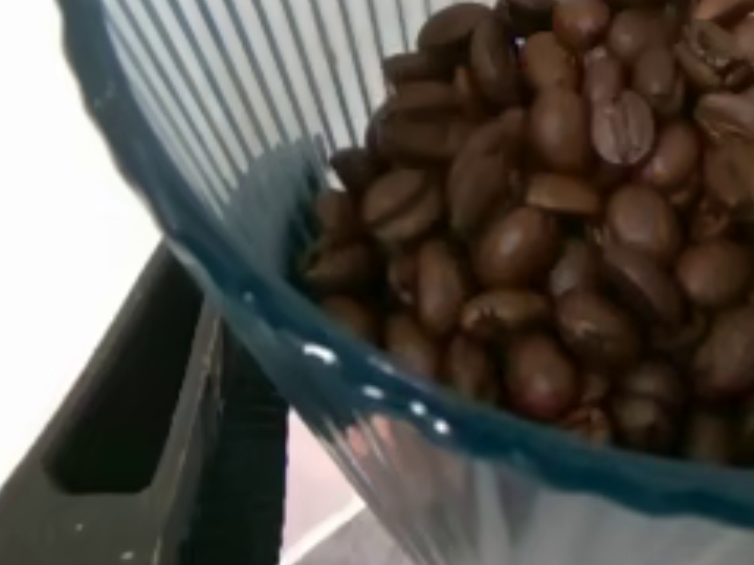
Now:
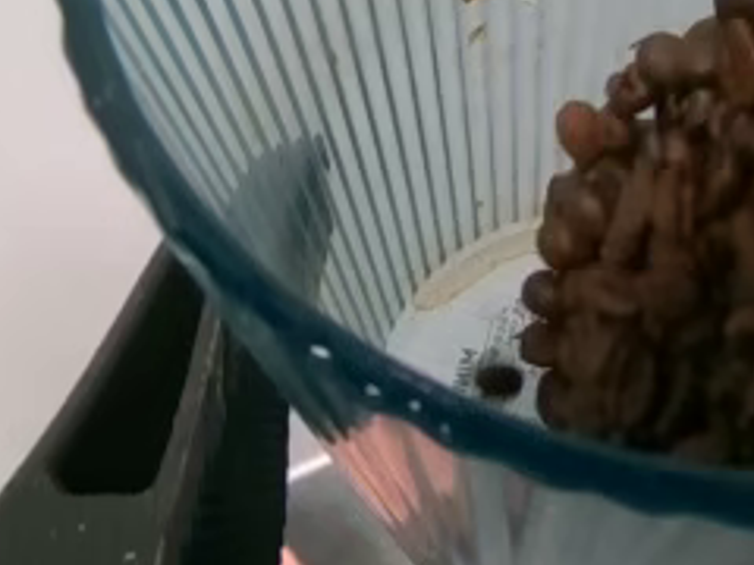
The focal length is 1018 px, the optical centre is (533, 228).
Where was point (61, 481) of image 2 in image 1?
on the gripper
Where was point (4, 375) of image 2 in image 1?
out of view
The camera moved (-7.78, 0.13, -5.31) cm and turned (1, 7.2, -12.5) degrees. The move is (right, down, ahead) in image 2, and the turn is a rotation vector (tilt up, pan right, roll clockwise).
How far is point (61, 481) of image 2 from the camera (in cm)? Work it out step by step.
Match in image 1: it moves with the camera, so can't triangulate
Depth by eye: about 7.9 cm
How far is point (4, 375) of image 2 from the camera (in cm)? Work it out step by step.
Match in image 1: out of view, so can't triangulate
Depth by eye: about 38.0 cm
